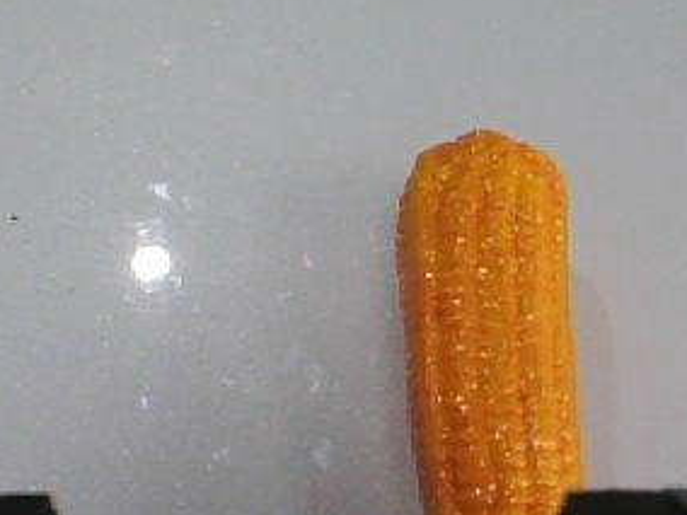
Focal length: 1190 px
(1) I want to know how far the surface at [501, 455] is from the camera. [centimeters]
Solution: 27.9 cm.
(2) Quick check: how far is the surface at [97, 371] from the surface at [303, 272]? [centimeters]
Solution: 6.7 cm.
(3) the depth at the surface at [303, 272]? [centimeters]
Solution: 35.6 cm.
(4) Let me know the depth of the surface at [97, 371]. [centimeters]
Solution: 34.4 cm.
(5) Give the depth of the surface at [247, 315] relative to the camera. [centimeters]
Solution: 35.0 cm.
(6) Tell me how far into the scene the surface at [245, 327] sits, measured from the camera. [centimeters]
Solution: 34.8 cm.
